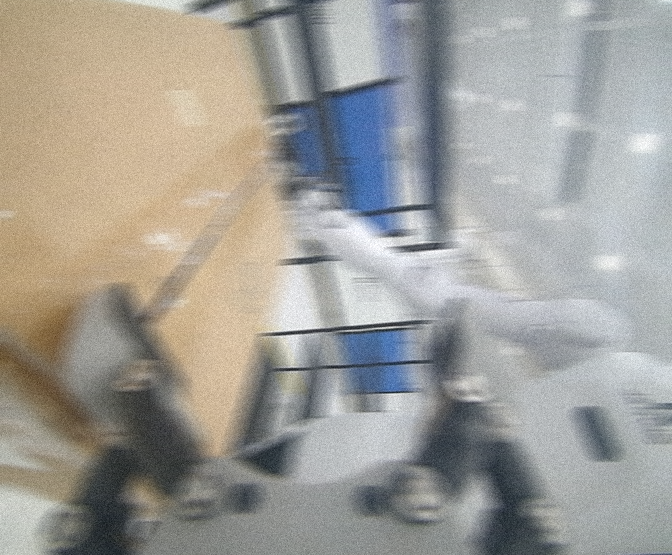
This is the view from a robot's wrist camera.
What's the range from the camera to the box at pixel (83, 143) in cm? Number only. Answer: 10
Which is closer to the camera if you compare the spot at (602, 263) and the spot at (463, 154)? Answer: spot at (602, 263)
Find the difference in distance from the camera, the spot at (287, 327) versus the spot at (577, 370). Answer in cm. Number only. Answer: 209
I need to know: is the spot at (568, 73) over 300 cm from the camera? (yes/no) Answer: yes
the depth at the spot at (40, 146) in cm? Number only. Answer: 8
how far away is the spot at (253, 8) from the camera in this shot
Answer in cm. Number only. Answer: 227
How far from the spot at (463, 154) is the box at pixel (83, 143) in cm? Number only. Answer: 634
